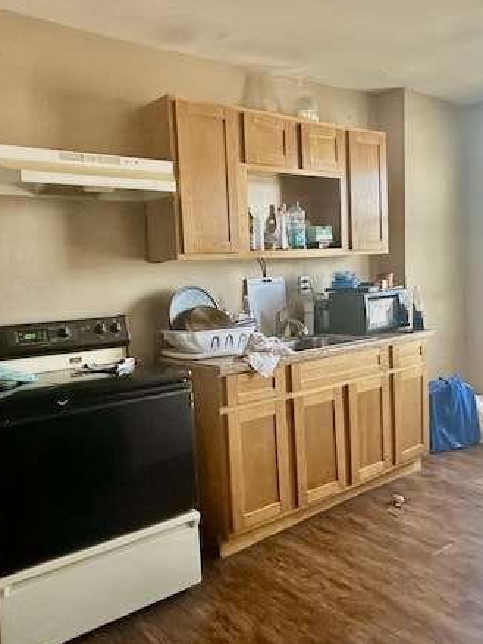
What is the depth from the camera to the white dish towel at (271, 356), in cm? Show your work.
Edge pixels: (248, 338), (278, 365)
Real size across the view: about 19.3 cm
Size in the image = sqrt((278 - 248)^2 + (365 - 338)^2) = 40 px
Focal length: about 560 px
Depth = focal length * real size / size in the image = 560 * 19.3 / 40 = 270.2 cm
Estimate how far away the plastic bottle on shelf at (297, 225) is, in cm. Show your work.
Edge pixels: (296, 200), (296, 249)
Real size across the view: about 28.7 cm
Size in the image = 249 - 200 = 49 px
Depth = focal length * real size / size in the image = 560 * 28.7 / 49 = 328.0 cm
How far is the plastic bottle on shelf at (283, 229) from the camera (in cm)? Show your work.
Edge pixels: (282, 203), (283, 250)
Real size across the view: about 27.1 cm
Size in the image = sqrt((283 - 282)^2 + (250 - 203)^2) = 47 px
Depth = focal length * real size / size in the image = 560 * 27.1 / 47 = 322.9 cm
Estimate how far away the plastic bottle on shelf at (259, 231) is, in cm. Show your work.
Edge pixels: (258, 214), (258, 250)
Real size across the view: about 20.6 cm
Size in the image = 250 - 214 = 36 px
Depth = focal length * real size / size in the image = 560 * 20.6 / 36 = 320.4 cm
